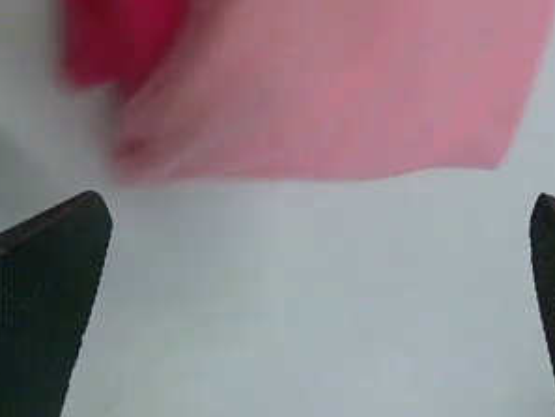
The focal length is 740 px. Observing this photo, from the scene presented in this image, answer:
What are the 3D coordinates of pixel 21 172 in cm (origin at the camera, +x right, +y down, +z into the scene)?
(-7.4, -1.1, 22.1)

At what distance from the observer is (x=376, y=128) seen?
27.3 cm

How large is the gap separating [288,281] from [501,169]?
149 millimetres

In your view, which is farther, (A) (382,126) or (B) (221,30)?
(A) (382,126)

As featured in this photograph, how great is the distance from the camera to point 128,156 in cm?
23.9

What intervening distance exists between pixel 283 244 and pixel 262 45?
0.334ft

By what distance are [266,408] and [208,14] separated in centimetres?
18.3

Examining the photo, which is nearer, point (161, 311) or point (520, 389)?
point (161, 311)

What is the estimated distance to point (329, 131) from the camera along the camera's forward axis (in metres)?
0.255

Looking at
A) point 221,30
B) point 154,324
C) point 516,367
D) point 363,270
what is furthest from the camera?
point 516,367

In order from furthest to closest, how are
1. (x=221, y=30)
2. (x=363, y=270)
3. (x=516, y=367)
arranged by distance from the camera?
1. (x=516, y=367)
2. (x=363, y=270)
3. (x=221, y=30)

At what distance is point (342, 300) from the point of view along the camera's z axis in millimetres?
336

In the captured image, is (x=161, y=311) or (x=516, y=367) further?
(x=516, y=367)

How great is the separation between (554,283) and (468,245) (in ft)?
0.869

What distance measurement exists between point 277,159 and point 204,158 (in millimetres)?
28

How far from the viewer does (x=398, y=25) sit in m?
0.253

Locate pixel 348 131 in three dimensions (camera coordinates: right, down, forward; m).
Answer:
(0.026, -0.028, 0.263)

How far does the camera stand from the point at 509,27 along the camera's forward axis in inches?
12.07

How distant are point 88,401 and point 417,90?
162 mm

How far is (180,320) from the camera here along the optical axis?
27.9cm

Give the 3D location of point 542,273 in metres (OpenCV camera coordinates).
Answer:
(0.050, 0.012, 0.137)

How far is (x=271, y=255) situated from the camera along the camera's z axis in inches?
11.72

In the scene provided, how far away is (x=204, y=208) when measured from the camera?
0.268 metres
